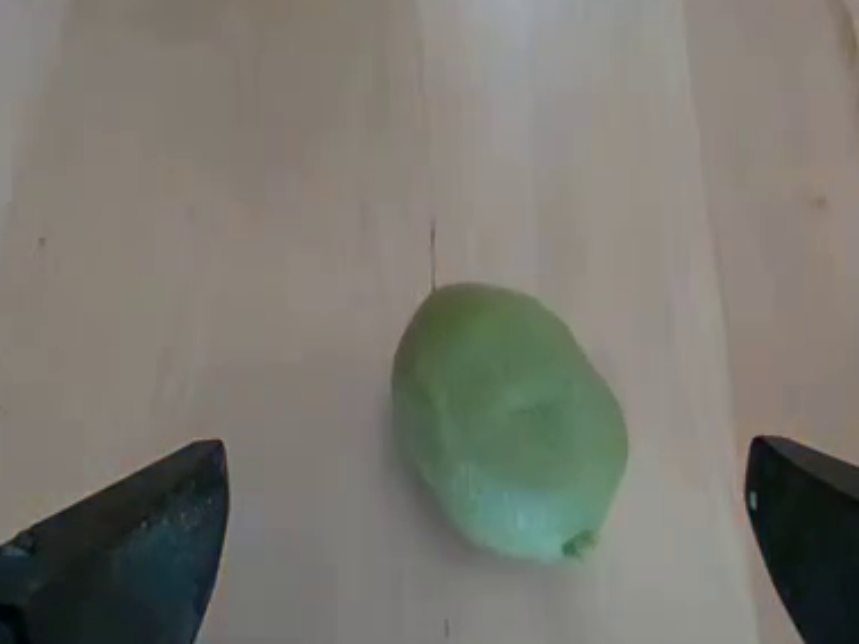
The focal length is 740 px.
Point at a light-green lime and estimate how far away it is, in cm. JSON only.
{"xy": [506, 420], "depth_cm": 13.8}
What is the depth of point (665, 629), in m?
0.160
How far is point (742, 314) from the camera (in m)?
0.188
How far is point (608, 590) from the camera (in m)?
0.163
